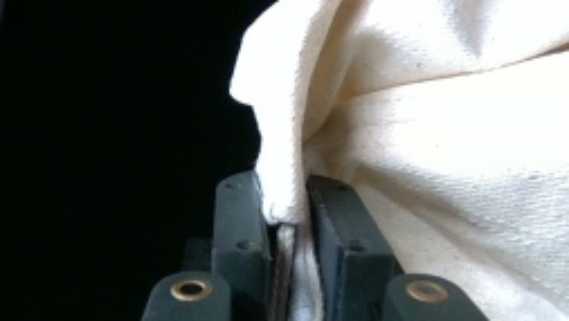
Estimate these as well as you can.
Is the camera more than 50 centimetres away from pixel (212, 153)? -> Yes.
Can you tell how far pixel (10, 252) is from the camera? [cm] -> Maybe 99.7 centimetres.
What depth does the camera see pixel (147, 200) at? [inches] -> Depth: 44.5 inches.
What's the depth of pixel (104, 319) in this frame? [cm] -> Close to 113.8 centimetres.
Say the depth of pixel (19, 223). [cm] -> It's about 99.7 centimetres away.
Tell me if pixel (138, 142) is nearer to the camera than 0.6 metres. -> No.
